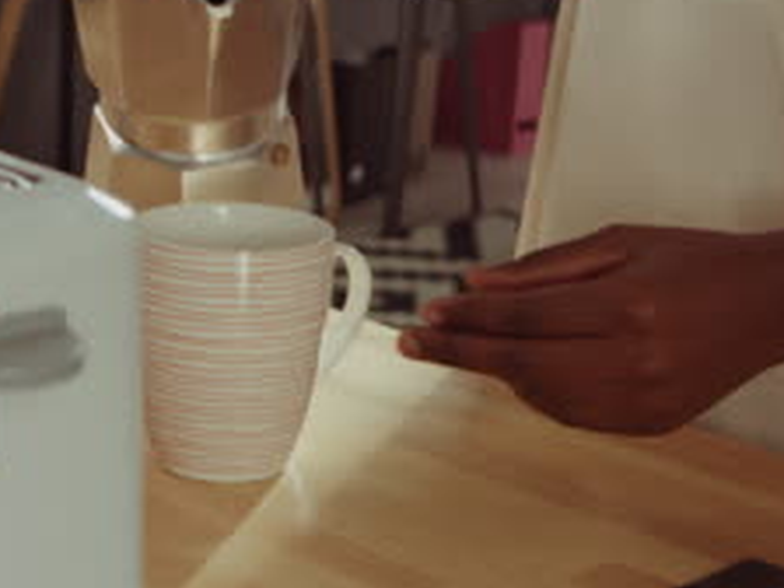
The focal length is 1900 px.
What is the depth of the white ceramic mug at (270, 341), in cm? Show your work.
Endpoints: (254, 204), (254, 482)
Physical span ≈ 12.6 cm
Apparent span = 482 − 204 = 278 px
Depth = focal length × physical span ÷ apparent span = 1900 × 12.6 ÷ 278 = 86.1 cm
